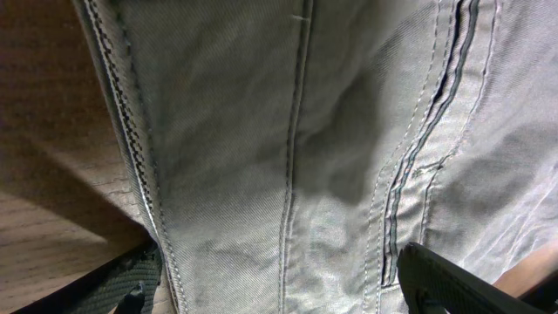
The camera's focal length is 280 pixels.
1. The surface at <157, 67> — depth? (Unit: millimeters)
The depth is 67 millimeters.
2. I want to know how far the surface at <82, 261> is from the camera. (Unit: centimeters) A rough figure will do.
8 centimeters, roughly.
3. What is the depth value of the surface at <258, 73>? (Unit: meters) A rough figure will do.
Close to 0.08 meters.
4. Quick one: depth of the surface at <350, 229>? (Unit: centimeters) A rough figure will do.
12 centimeters, roughly.
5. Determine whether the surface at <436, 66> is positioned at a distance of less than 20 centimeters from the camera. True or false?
True.
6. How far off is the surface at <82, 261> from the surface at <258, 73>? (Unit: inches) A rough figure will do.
Looks like 3 inches.
